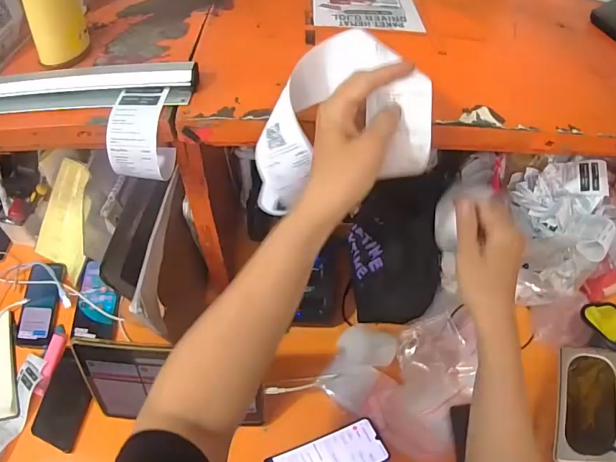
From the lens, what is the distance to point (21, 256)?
0.756 metres

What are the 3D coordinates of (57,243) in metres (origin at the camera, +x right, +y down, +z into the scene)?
(-0.477, 0.033, 0.742)

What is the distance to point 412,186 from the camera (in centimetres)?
61.1

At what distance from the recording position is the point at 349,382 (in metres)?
0.640

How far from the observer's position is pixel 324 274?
27.85 inches

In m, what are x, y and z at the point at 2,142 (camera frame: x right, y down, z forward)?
(-0.367, -0.093, 0.424)

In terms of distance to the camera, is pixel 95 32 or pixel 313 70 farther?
pixel 95 32

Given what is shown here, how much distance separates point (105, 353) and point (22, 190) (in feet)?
1.364

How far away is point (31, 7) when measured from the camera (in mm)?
391

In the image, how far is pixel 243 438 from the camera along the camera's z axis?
610 mm

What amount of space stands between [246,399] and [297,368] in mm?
293

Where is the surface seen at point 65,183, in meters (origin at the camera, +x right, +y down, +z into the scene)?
(-0.441, -0.076, 0.711)

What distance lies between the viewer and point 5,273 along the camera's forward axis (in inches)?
29.31

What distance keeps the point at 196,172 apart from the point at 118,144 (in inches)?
4.50

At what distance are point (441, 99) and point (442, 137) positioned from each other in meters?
0.049

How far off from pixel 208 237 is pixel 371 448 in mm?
382

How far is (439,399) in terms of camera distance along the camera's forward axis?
632 millimetres

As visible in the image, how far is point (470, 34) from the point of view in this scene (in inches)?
20.81

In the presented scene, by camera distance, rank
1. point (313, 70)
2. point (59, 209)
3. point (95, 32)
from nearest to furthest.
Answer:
point (313, 70)
point (95, 32)
point (59, 209)

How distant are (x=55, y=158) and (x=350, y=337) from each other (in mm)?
590

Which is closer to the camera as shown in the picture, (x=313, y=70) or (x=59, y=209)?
(x=313, y=70)

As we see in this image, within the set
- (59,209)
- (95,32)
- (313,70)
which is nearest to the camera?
(313,70)
